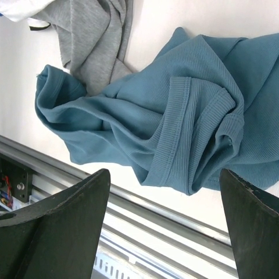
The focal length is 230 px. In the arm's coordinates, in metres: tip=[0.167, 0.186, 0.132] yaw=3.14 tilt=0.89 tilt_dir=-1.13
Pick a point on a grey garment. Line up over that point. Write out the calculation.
Grey garment: at (95, 35)
Going straight down, the gripper lands at: (199, 157)
Error right in the image ≈ -0.138 m
Error up in the image ≈ 0.135 m
Image right, in the arm's axes = (cos(yaw), sin(yaw)) = (cos(3.14), sin(3.14)) = (-1.000, 0.002)
Image up, in the arm's axes = (-sin(yaw), cos(yaw)) = (-0.002, -1.000)
Move = error right × image right + error up × image up = -0.138 × (-1.000, 0.002) + 0.135 × (-0.002, -1.000) = (0.138, -0.135) m
Goal = tip + move = (0.167, 0.186) + (0.138, -0.135) = (0.305, 0.051) m
Distance to move = √(0.138² + (-0.135)²) = 0.193 m
Lined up to begin with (within 0.02 m)? 0.193 ≥ 0.02, so no
